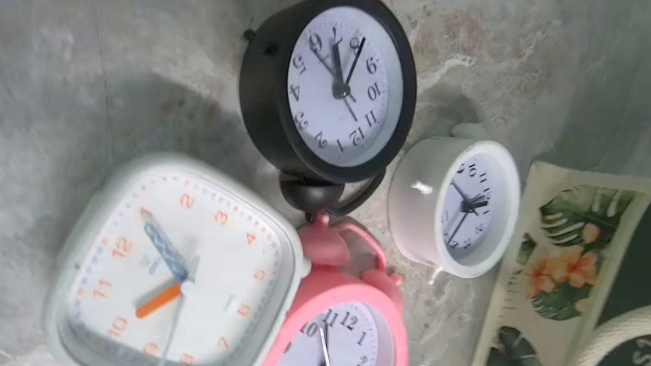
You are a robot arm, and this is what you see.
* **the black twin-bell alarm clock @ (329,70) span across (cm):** 9
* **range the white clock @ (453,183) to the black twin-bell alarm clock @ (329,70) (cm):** 11
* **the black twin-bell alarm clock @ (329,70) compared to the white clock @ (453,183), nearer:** black twin-bell alarm clock
